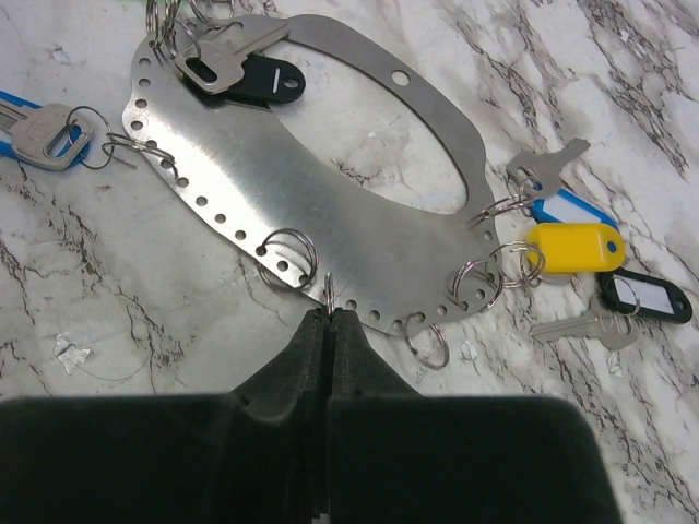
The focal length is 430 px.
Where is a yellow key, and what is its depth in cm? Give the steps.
Location: (576, 248)
Edge pixels: (576, 224), (576, 272)
Apparent span = 272 - 224 = 48 px
Real span ~ 2.2 cm
Depth = focal length * real span / apparent span = 430 * 2.2 / 48 = 19.7 cm
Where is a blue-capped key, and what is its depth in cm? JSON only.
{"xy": [37, 128], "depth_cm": 15.0}
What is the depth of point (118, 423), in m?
0.032
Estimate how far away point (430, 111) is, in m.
0.197
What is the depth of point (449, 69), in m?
0.207
